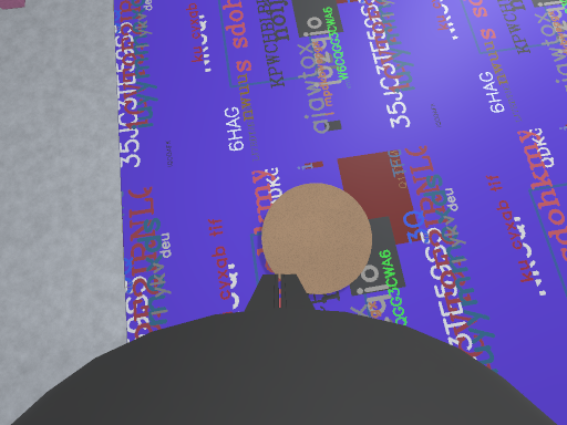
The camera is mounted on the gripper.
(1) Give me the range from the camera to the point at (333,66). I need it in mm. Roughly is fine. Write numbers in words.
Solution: Two hundred twenty-two millimetres.
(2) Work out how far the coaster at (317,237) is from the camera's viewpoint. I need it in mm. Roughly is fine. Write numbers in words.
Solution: One hundred eighty-nine millimetres.
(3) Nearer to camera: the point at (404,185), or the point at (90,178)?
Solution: The point at (404,185).
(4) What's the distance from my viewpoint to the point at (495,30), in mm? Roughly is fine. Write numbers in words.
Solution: Two hundred thirty-two millimetres.
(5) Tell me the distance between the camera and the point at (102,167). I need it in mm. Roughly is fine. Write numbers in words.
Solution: One thousand one hundred sixty-nine millimetres.
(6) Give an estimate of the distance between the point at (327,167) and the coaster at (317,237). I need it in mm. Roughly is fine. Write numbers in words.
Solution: Sixty-eight millimetres.
